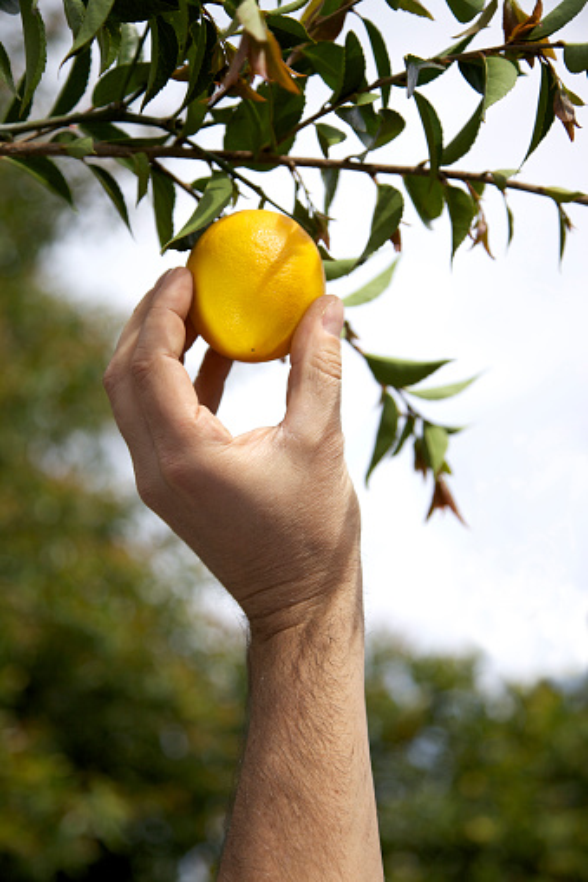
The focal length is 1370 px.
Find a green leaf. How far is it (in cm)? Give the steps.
Position in the image: (543, 110)
Edges: (524, 162), (550, 66)
Size in pixels = sqrt((550 - 524)**2 + (162 - 66)**2) = 99 px
Physical size ~ 4.3 cm
Distance from the camera = focal length * physical size / size in pixels = 1370 * 4.3 / 99 = 59.5 cm
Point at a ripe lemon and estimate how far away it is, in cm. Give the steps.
Position in the image: (254, 283)
Edges: (236, 359), (271, 212)
Size in pixels = sqrt((271 - 236)**2 + (359 - 212)**2) = 151 px
Physical size ~ 7.1 cm
Distance from the camera = focal length * physical size / size in pixels = 1370 * 7.1 / 151 = 64.4 cm
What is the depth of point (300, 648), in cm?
70.3
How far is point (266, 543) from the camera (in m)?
0.68
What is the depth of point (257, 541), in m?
0.68
